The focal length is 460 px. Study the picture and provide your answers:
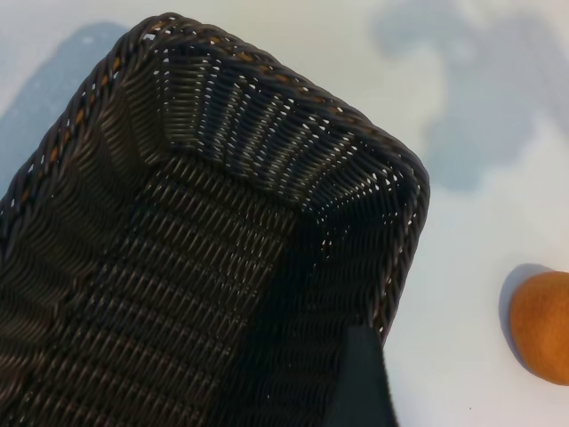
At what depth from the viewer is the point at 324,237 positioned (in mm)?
262

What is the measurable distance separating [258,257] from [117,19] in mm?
160

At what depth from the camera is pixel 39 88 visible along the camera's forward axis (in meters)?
0.245

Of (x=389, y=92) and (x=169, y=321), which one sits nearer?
(x=169, y=321)

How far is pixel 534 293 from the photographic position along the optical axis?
1.049 ft

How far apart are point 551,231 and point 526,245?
0.098 feet

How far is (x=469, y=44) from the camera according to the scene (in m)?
0.368

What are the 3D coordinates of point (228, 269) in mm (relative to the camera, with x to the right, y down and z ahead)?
(-34, 37, 254)

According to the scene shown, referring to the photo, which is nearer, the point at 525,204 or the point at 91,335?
the point at 91,335

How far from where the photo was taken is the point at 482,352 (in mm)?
313

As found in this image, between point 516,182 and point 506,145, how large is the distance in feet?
0.099

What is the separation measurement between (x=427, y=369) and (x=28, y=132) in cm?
27.1

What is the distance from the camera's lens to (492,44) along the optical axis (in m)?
0.377

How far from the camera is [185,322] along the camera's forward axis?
24.0 centimetres

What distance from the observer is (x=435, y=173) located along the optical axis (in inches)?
12.95

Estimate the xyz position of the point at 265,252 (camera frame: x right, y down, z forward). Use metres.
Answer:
(-0.014, 0.029, 0.265)

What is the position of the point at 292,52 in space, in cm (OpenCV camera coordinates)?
(0.2, -9.9, 30.6)

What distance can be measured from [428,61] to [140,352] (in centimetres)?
28.1

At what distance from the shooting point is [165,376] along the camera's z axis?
0.232m
